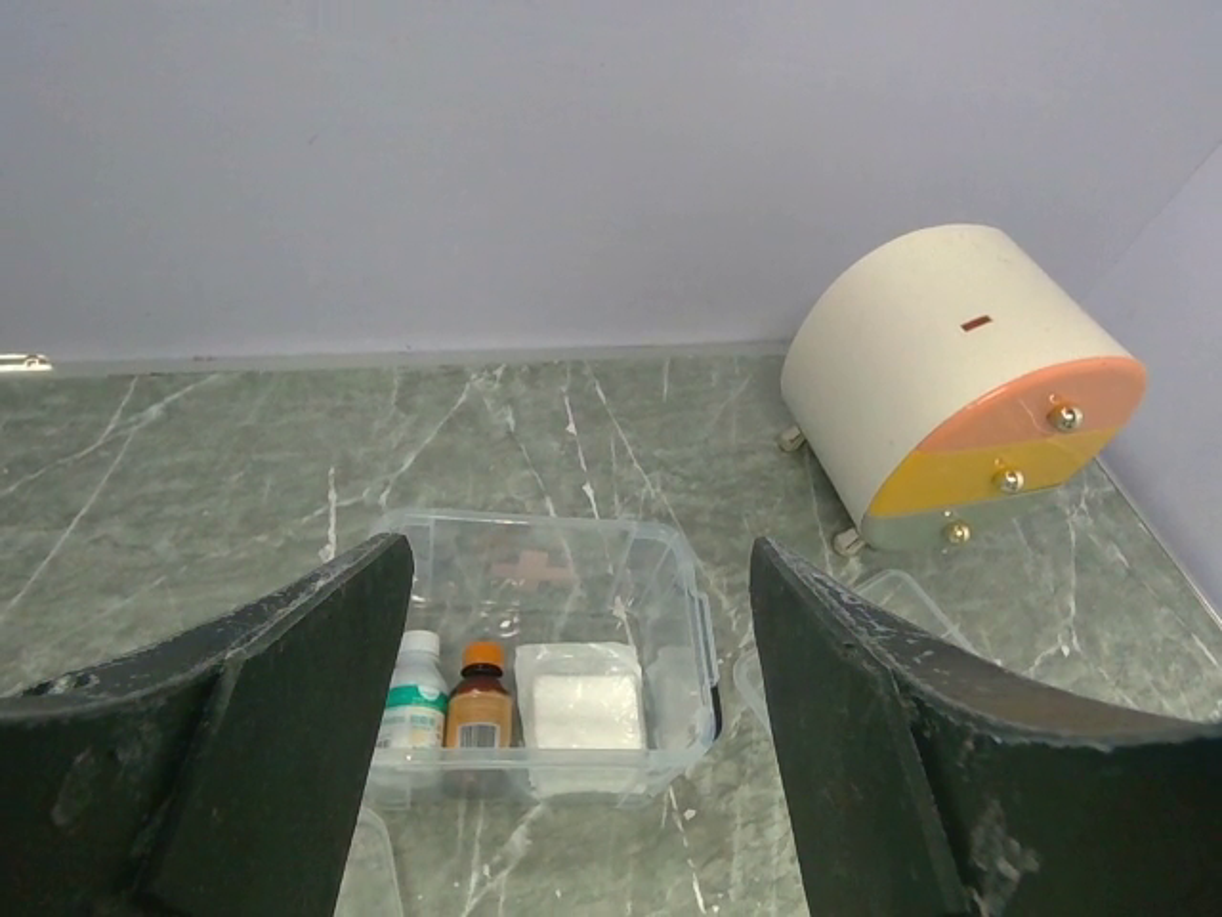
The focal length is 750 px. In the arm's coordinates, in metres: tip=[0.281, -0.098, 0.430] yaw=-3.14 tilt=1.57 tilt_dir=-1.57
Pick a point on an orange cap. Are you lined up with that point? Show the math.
Orange cap: pixel (482, 654)
Where the gripper would land if it went straight down: (482, 914)
Error right in the image ≈ -0.022 m
Error up in the image ≈ 0.156 m
Image right, in the arm's axes = (cos(yaw), sin(yaw)) = (cos(-3.14), sin(-3.14)) = (-1.000, -0.002)
Image up, in the arm's axes = (-sin(yaw), cos(yaw)) = (0.002, -1.000)
Move = error right · image right + error up · image up = -0.022 · (-1.000, -0.002) + 0.156 · (0.002, -1.000) = (0.022, -0.156) m
New position = tip + move = (0.281, -0.098) + (0.022, -0.156) = (0.303, -0.254) m
Distance to move = √(0.022² + (-0.156)²) = 0.158 m
Lined up (within 0.02 m)? 0.158 ≥ 0.02, so no
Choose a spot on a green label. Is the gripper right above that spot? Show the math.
Green label: pixel (405, 696)
Where the gripper would land if it went straight down: (482, 914)
Error right in the image ≈ -0.068 m
Error up in the image ≈ 0.116 m
Image right, in the arm's axes = (cos(yaw), sin(yaw)) = (cos(-3.14), sin(-3.14)) = (-1.000, -0.002)
Image up, in the arm's axes = (-sin(yaw), cos(yaw)) = (0.002, -1.000)
Move = error right · image right + error up · image up = -0.068 · (-1.000, -0.002) + 0.116 · (0.002, -1.000) = (0.068, -0.116) m
New position = tip + move = (0.281, -0.098) + (0.068, -0.116) = (0.349, -0.214) m
Distance to move = √(0.068² + (-0.116)²) = 0.134 m
Lined up (within 0.02 m)? 0.134 ≥ 0.02, so no
